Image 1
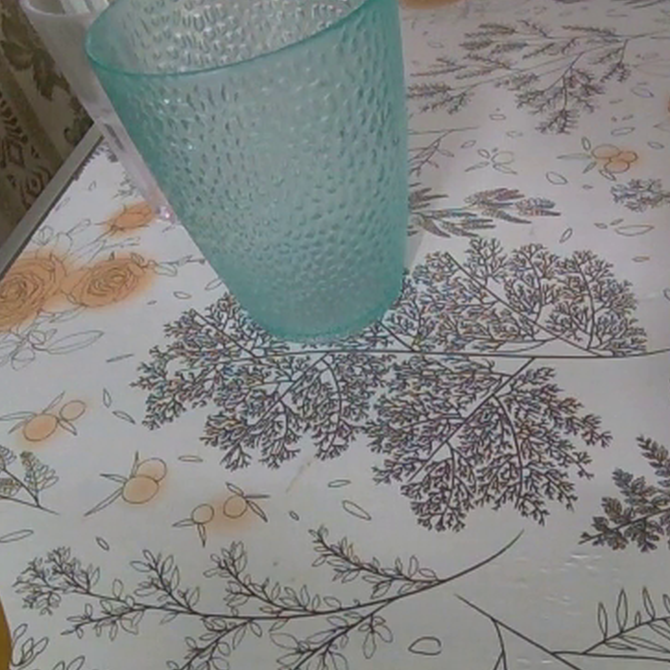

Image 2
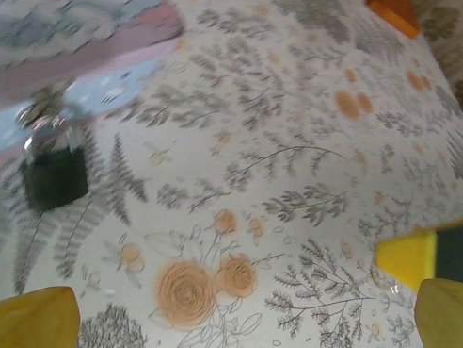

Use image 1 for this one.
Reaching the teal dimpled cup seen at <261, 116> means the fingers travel 0.021 m to the left, 0.049 m up and 0.094 m forward.
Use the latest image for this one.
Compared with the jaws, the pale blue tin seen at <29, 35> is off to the left.
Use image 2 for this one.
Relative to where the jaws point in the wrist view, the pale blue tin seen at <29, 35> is 0.055 m up.
